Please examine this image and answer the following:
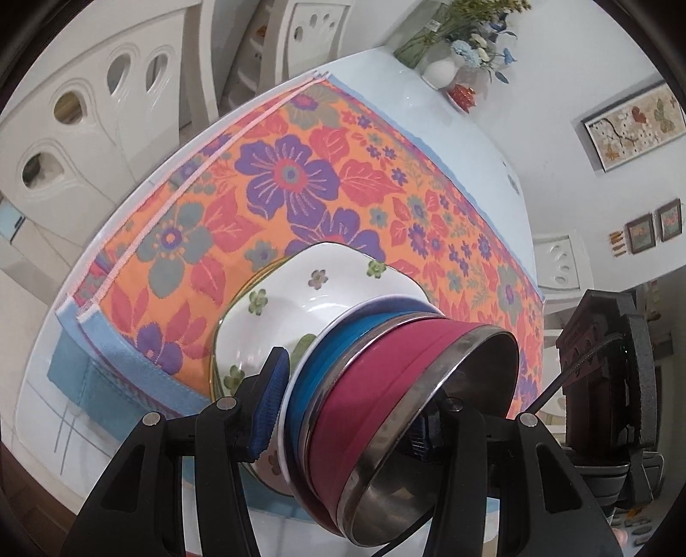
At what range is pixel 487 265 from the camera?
0.422 m

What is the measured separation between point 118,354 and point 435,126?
69.9 centimetres

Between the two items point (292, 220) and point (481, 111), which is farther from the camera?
point (481, 111)

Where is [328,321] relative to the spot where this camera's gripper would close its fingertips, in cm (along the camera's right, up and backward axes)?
(-0.9, 0.7, -7.1)

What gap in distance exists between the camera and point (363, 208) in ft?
0.949

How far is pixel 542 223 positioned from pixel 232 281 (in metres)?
1.393

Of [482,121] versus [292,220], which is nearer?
[292,220]

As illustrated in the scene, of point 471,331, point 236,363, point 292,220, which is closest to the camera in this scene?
point 471,331

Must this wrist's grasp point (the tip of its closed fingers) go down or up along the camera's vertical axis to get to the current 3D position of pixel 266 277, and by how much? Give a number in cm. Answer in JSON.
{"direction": "up", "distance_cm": 4.0}

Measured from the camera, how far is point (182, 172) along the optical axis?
190 mm

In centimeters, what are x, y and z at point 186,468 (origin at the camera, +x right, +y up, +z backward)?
(-11.2, -13.4, -13.4)

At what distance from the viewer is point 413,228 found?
0.329 metres

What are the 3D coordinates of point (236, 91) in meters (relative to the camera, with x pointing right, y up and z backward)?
(-0.452, 0.850, -0.855)

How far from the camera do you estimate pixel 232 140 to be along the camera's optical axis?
0.220 metres

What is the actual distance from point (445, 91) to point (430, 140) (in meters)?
0.486

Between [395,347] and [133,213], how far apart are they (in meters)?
0.218

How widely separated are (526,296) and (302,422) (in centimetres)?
60.7

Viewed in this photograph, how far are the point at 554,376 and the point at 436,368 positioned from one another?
0.900 metres

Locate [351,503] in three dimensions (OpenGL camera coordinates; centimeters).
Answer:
(0.4, -7.1, -6.4)

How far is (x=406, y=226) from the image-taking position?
1.057ft

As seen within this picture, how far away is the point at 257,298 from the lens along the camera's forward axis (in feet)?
0.521

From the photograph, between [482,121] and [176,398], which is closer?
[176,398]

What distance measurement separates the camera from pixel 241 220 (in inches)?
8.25

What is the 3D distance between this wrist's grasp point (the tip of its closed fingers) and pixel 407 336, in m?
0.043

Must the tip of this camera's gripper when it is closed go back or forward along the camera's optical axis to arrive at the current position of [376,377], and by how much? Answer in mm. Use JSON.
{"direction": "back", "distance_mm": 43}

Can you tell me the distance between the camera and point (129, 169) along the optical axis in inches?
8.64

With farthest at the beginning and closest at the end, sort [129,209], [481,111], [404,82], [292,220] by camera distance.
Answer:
[481,111]
[404,82]
[292,220]
[129,209]
